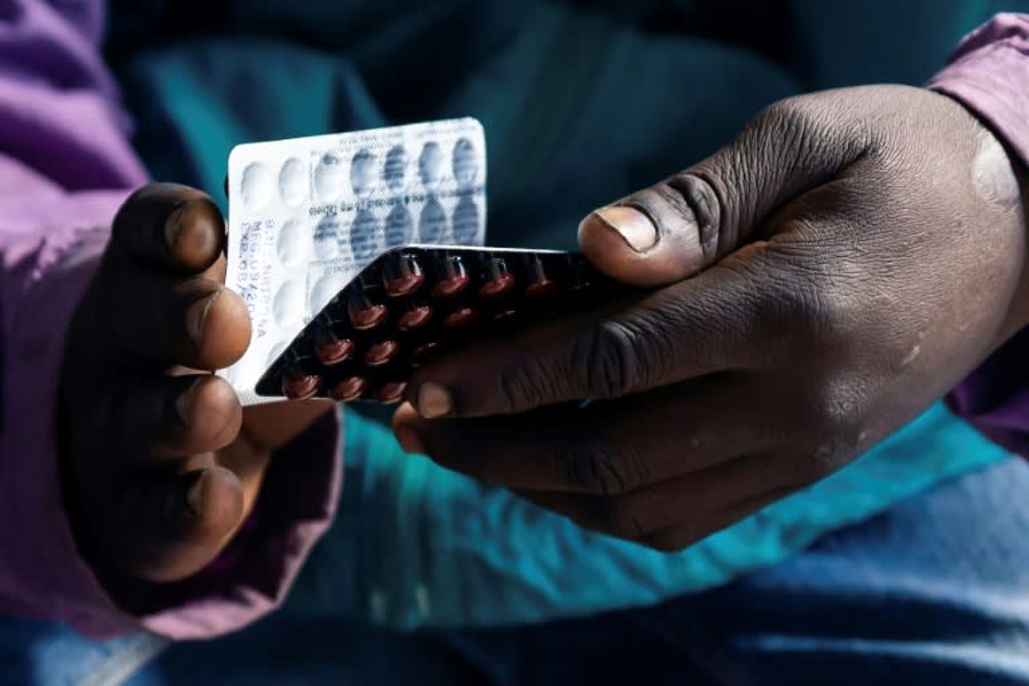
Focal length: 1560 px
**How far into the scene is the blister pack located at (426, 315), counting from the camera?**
From the lens, the blister pack located at (426, 315) is about 39.2 cm away.

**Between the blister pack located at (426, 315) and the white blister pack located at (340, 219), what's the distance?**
Between the blister pack located at (426, 315) and the white blister pack located at (340, 219), the distance is 3.7 cm.

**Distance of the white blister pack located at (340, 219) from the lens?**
Seen from the camera, the white blister pack located at (340, 219) lies at a depth of 40.6 cm.

